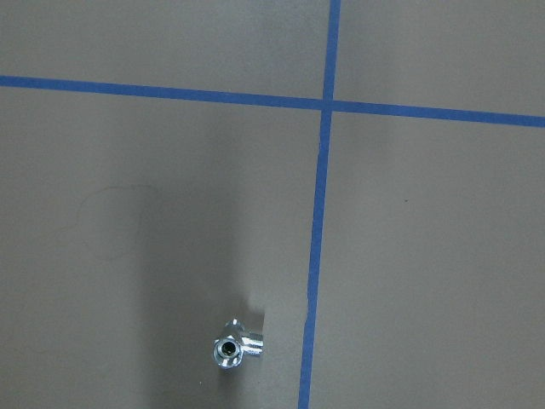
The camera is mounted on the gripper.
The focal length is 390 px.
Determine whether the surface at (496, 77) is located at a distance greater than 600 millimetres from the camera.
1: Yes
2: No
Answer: 2: No
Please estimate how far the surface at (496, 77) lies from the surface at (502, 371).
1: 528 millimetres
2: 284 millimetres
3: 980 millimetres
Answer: 2: 284 millimetres
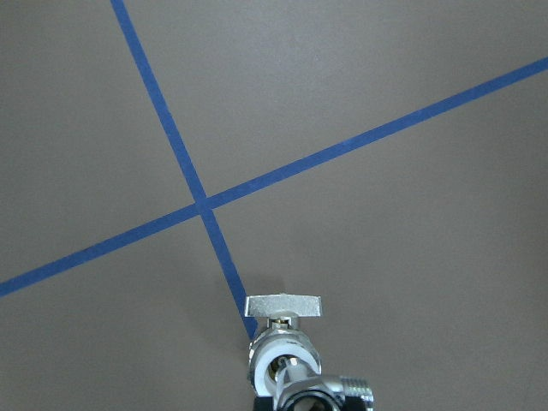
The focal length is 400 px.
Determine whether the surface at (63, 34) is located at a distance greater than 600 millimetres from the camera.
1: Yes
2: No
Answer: 2: No
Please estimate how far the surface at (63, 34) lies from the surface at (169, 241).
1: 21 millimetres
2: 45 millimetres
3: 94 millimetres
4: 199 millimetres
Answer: 4: 199 millimetres
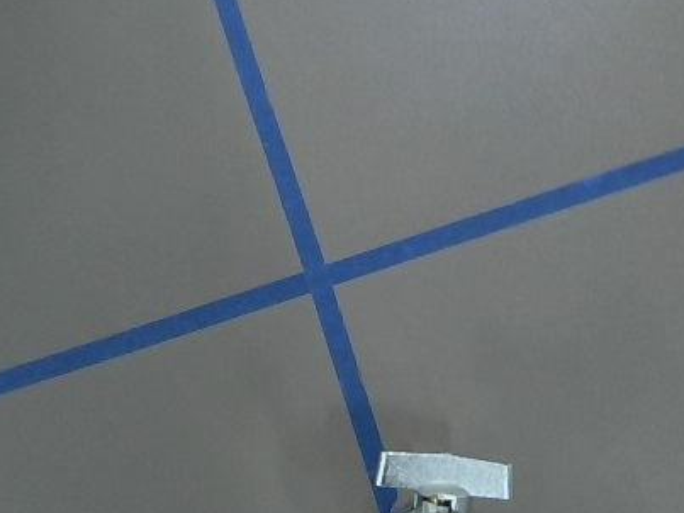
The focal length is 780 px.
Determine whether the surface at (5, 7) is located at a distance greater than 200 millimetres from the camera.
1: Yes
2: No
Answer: 1: Yes
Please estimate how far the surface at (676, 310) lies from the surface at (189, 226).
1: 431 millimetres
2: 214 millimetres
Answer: 2: 214 millimetres
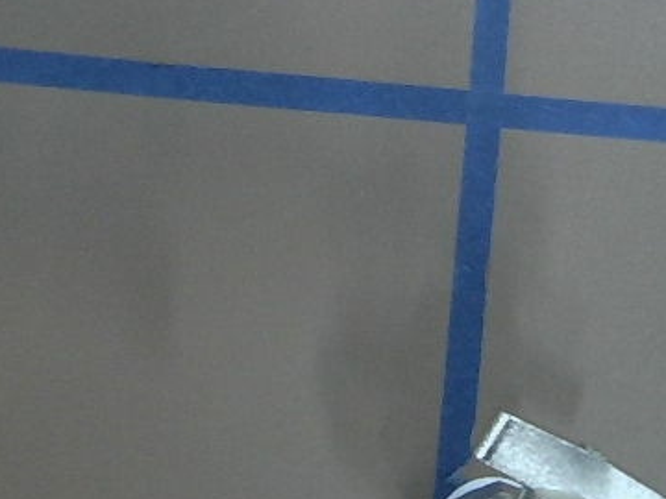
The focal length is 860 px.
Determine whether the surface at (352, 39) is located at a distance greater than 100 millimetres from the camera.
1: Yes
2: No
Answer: 1: Yes
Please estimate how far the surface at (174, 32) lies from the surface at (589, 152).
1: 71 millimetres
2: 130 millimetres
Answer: 2: 130 millimetres
